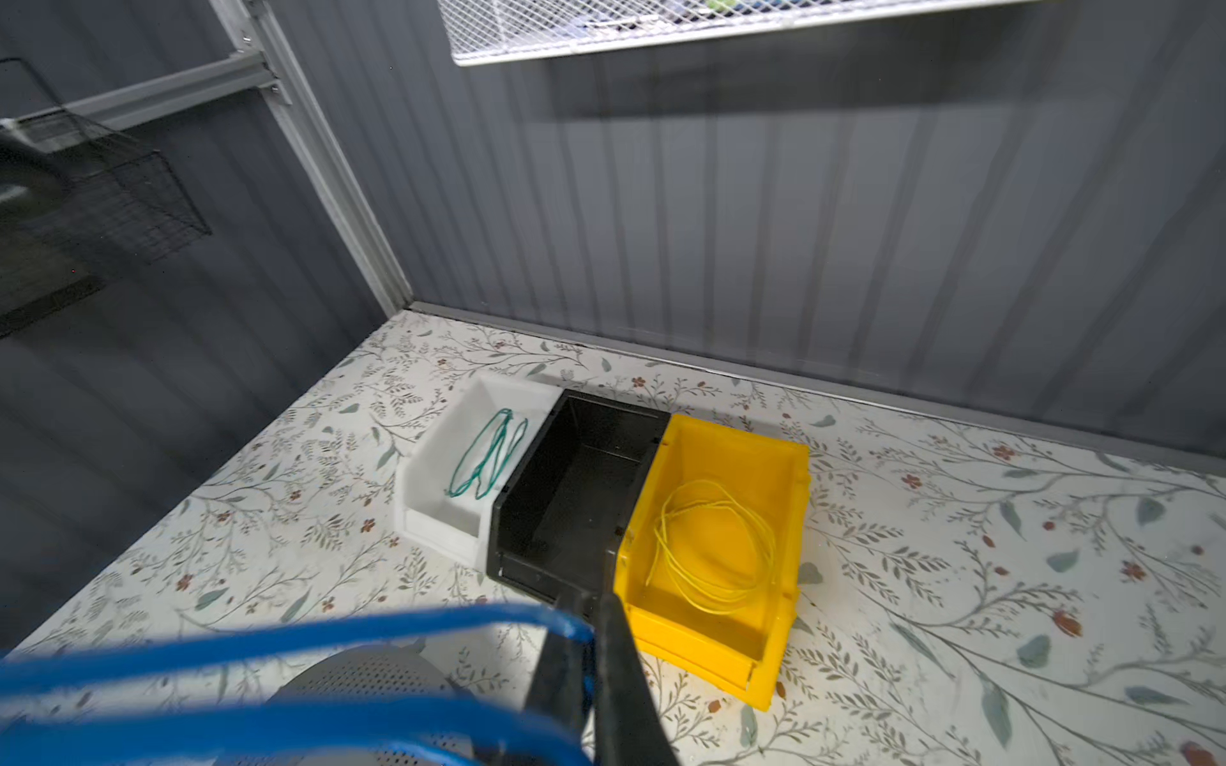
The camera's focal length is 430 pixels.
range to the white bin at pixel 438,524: 41.5 cm
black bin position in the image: 576,477
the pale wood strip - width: not found
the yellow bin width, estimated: 12.4 cm
